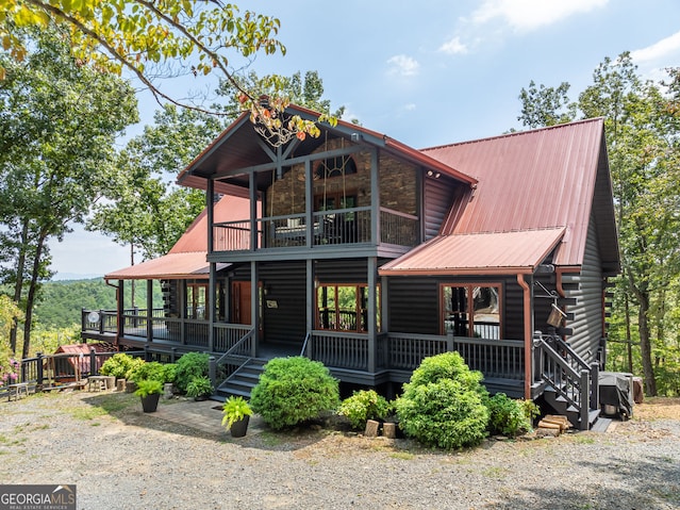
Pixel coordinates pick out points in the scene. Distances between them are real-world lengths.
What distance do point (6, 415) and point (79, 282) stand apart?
191 ft

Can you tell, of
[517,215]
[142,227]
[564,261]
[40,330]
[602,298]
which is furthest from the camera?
[40,330]

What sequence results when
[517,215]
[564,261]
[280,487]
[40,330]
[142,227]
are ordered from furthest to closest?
[40,330] → [142,227] → [517,215] → [564,261] → [280,487]

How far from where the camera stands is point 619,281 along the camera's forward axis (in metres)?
21.5

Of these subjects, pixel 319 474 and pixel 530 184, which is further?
pixel 530 184

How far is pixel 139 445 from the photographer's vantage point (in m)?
8.75

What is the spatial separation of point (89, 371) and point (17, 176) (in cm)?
1117

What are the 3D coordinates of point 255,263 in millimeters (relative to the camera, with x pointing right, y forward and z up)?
(-2504, 13136, -250)

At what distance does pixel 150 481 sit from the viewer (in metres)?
6.93

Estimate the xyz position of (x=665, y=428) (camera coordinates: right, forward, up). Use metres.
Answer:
(7.06, 9.56, -3.76)

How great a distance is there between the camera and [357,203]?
46.8 feet

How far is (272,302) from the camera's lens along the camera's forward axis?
648 inches

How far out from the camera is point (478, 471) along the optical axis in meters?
6.85

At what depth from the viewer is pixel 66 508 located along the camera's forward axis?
20.4ft

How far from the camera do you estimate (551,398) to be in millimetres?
9503

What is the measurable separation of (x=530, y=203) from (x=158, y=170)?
24.9 meters

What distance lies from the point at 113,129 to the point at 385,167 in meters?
17.1

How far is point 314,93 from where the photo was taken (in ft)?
107

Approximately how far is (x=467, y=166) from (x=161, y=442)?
12101 mm

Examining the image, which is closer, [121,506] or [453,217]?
[121,506]

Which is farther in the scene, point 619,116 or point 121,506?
point 619,116

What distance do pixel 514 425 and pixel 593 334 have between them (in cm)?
784

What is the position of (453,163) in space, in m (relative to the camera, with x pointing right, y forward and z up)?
(3.97, 15.37, 3.19)
